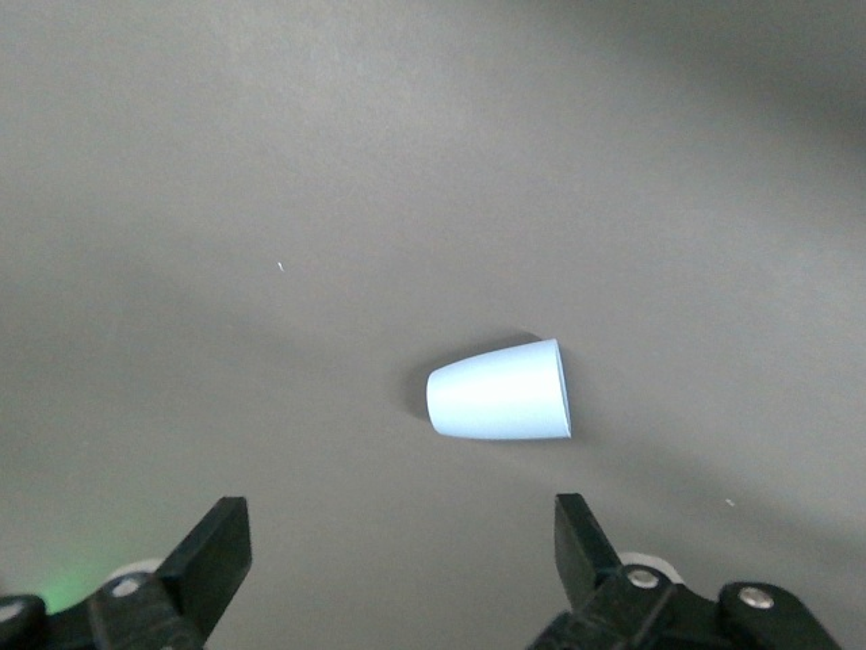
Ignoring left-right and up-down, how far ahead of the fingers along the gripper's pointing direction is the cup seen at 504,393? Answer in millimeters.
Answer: 229 millimeters
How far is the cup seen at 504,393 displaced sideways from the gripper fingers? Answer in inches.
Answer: Right: 2.4 inches
